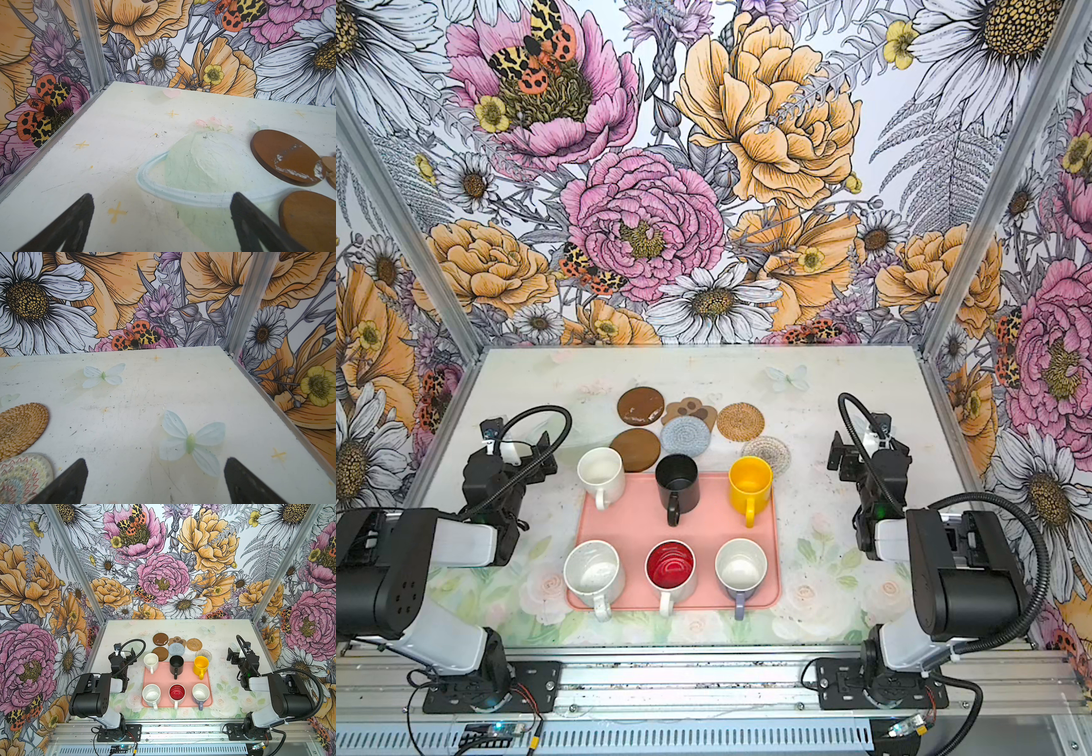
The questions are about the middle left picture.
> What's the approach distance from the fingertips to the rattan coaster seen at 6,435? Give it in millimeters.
Approx. 109 mm.
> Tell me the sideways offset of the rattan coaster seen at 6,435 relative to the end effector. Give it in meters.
Best guess: 0.238 m left.
